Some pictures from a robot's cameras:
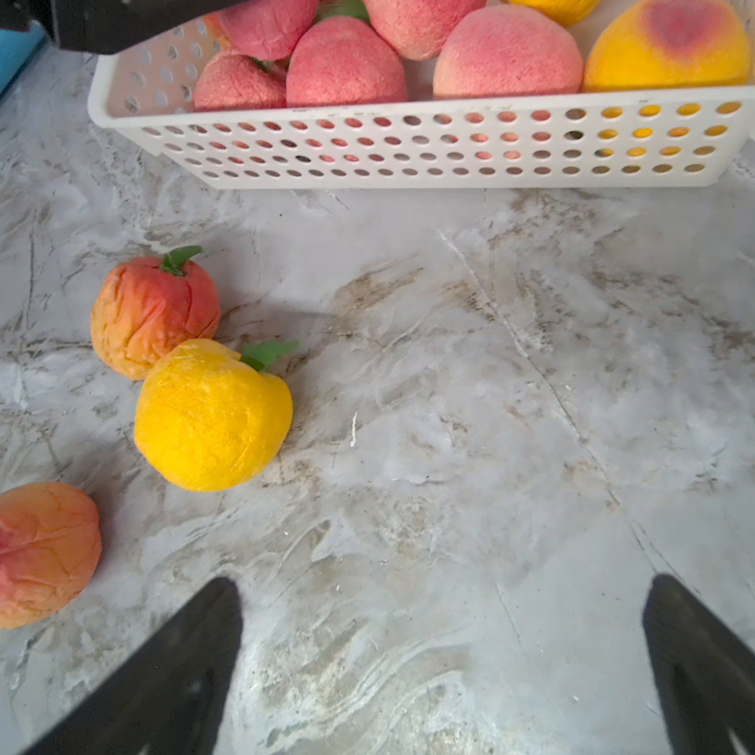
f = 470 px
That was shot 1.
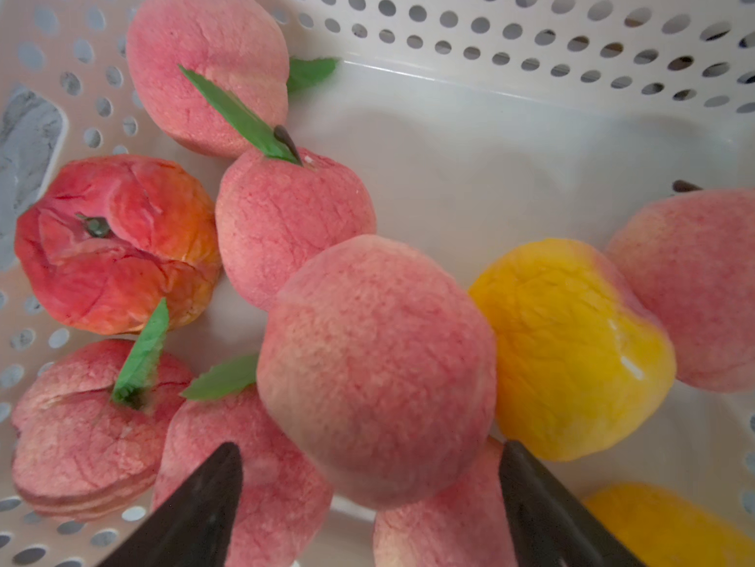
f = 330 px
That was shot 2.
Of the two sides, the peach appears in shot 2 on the left.
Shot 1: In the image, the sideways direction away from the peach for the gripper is right.
